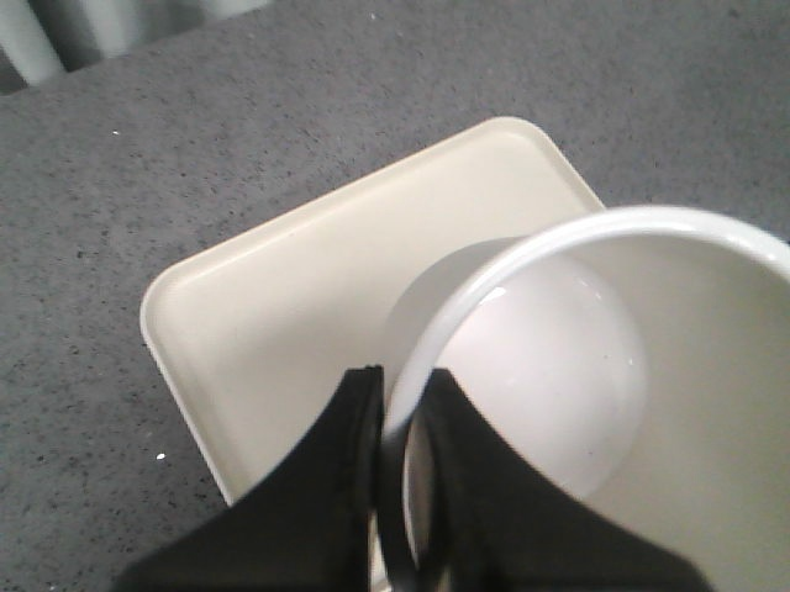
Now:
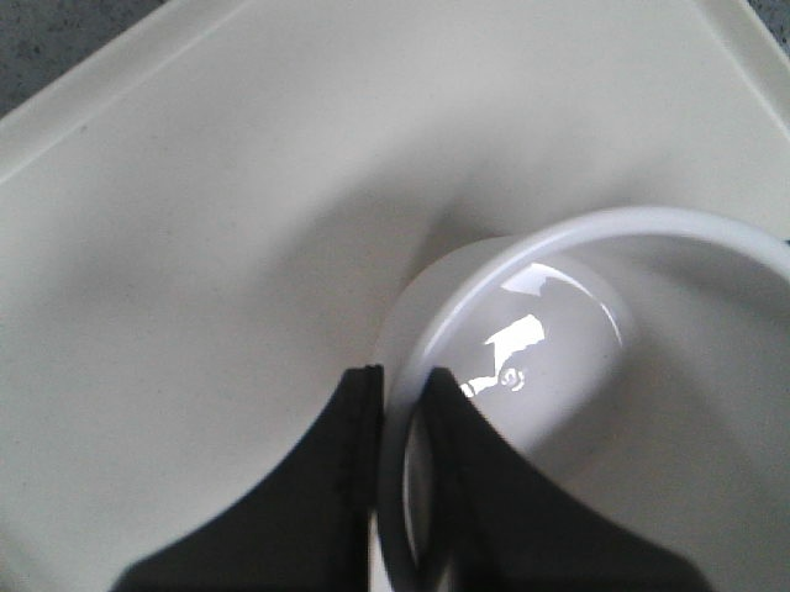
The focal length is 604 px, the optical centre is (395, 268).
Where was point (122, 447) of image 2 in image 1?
[279, 381]
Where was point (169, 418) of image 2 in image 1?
[304, 371]
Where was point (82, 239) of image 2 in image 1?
[280, 282]
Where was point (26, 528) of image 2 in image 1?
[226, 412]
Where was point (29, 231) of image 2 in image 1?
[258, 275]
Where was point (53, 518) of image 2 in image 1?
[240, 409]
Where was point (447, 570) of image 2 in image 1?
on the gripper
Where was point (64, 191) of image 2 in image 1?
[277, 260]
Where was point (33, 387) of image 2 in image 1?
[245, 344]
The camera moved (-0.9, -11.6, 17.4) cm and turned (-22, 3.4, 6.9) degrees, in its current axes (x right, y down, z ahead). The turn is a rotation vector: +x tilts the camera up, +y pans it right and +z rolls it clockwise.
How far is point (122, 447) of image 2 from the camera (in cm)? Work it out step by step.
Same point in image 1: (279, 381)
Lens distortion: small
Without the rotation = (279, 381) rotated by (22, -3.4, -6.9) degrees = (242, 162)
Shift in y = 162 - 447 = -285 px
Pixels from centre = 162 - 268 = -106 px
Depth = (focal length · move down - pixels from centre · move ahead) / shift = (604 · (-11.6) - (-106) · 17.4) / (-285) = (-7006.4 - (-1844.4)) / (-285) = -5162 / (-285) = 18.1 cm
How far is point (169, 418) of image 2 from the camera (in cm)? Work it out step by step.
Same point in image 1: (304, 371)
Lens distortion: small
Without the rotation = (304, 371) rotated by (22, -3.4, -6.9) degrees = (265, 149)
Shift in y = 149 - 418 = -269 px
Pixels from centre = 149 - 268 = -119 px
Depth = (focal length · move down - pixels from centre · move ahead) / shift = (604 · (-11.6) - (-119) · 17.4) / (-269) = (-7006.4 - (-2070.6)) / (-269) = -4935.8 / (-269) = 18.3 cm
